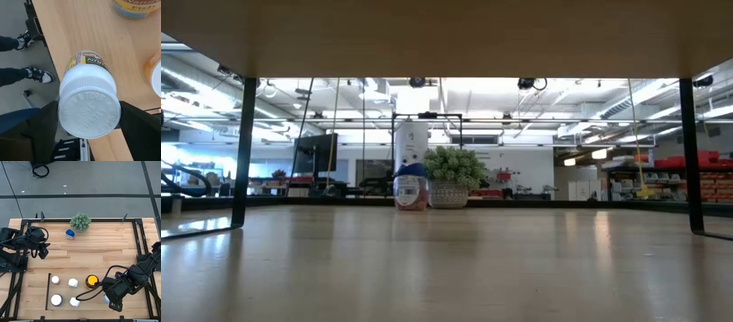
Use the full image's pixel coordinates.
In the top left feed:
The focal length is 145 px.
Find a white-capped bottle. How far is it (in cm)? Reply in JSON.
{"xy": [87, 111], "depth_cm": 9.7}
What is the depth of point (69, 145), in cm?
56.8
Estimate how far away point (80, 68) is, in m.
0.116
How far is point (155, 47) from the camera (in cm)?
17.6
